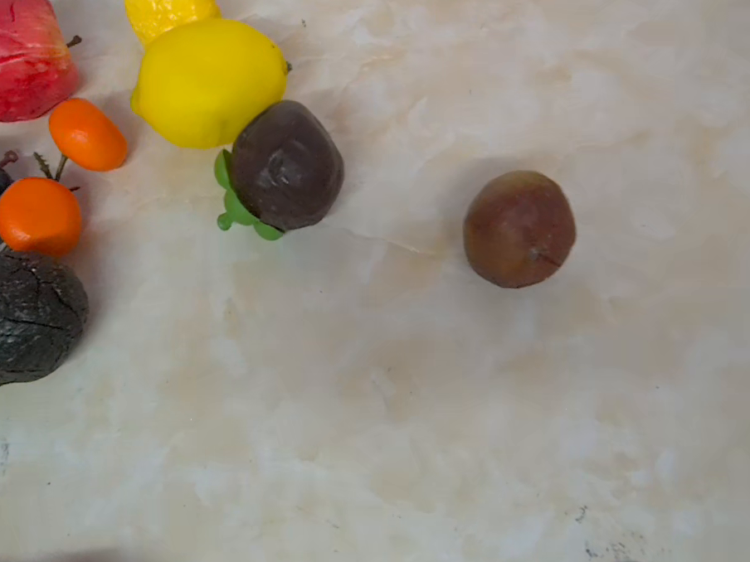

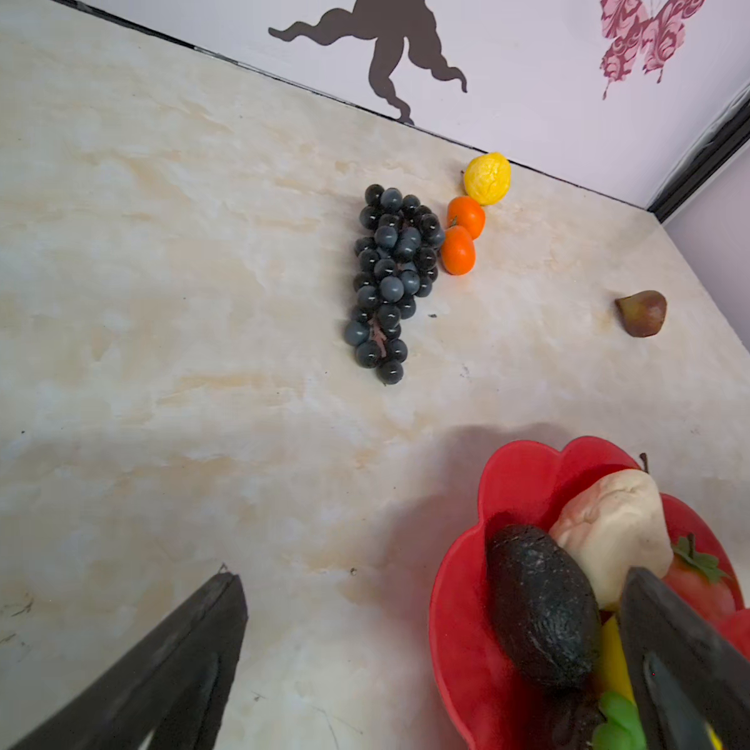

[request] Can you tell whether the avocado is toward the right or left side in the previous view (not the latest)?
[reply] left
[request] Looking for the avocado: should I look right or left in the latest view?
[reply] right
